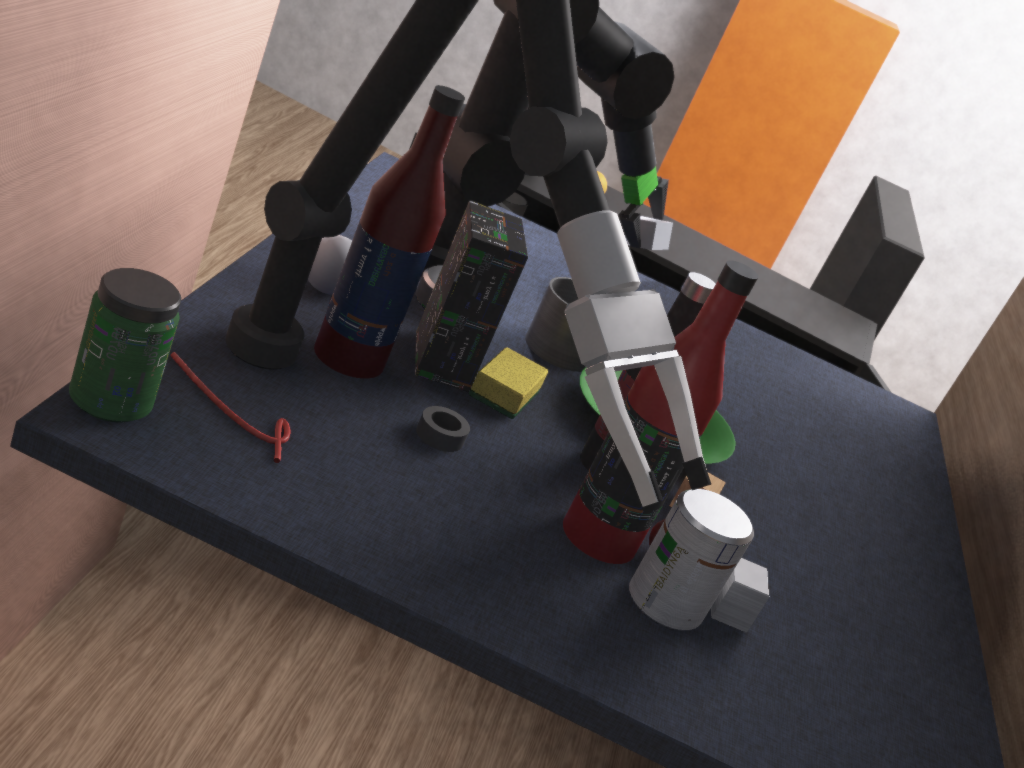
[request] With the can at 690,559 as zero, what's the depth of the box at 470,296?
a: 11.4 inches
b: 7.9 inches
[reply] b
[request] Please report the distance between the lens and the jar at 125,345.
a: 26.8 inches
b: 39.6 inches
[reply] b
[request] Okay, pixel 404,753 versus pixel 168,60: which one's closer to the camera?
a: pixel 168,60
b: pixel 404,753
[reply] a
[request] Estimate the true distance between the box at 470,296 and the jar at 125,345.
a: 25.1 inches
b: 41.6 inches
c: 15.1 inches
d: 68.9 inches
[reply] c
[request] What's the depth of pixel 377,186 in this frame?
a: 87.1 inches
b: 46.9 inches
[reply] b
